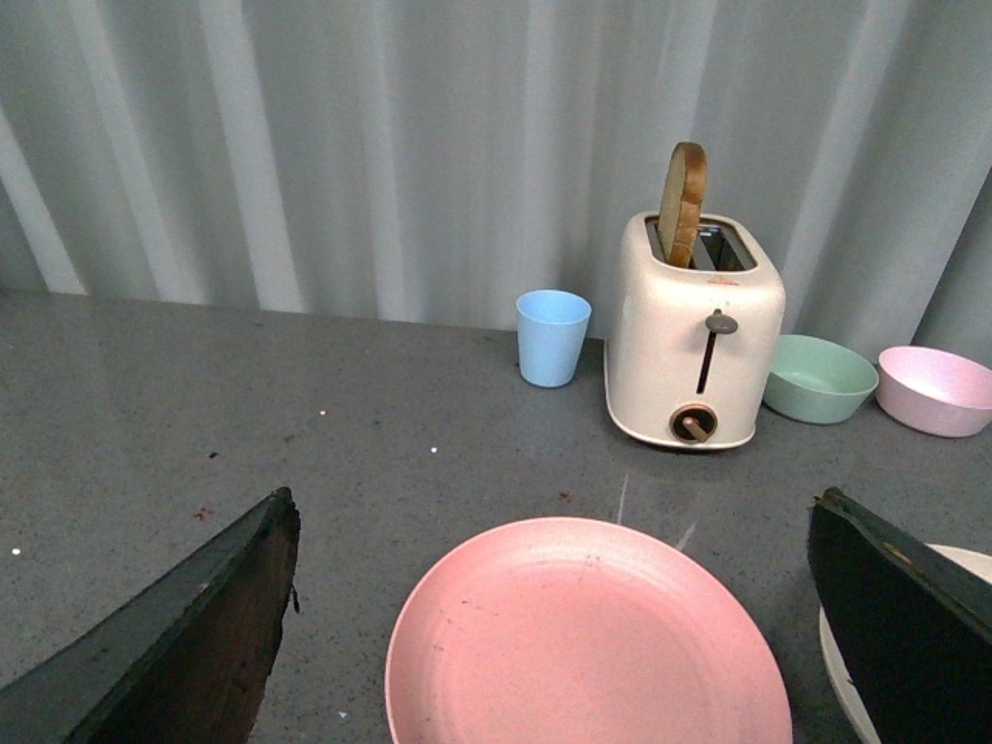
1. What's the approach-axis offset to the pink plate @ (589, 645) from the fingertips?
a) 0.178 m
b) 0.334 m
a
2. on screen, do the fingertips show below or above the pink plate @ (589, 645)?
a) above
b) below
a
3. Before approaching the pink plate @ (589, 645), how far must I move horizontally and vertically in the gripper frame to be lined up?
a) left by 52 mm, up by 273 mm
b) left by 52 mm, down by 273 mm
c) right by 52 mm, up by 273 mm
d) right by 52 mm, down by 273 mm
d
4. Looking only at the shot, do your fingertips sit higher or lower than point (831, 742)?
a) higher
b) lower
a
